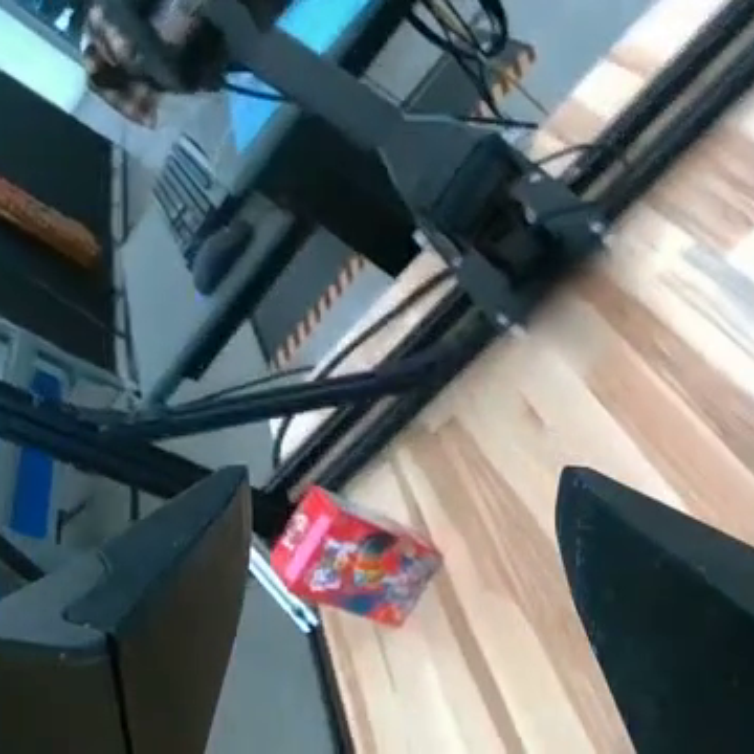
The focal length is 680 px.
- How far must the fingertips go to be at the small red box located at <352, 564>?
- 426mm
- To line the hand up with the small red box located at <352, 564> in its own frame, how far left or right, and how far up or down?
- 6mm to the left; 256mm down
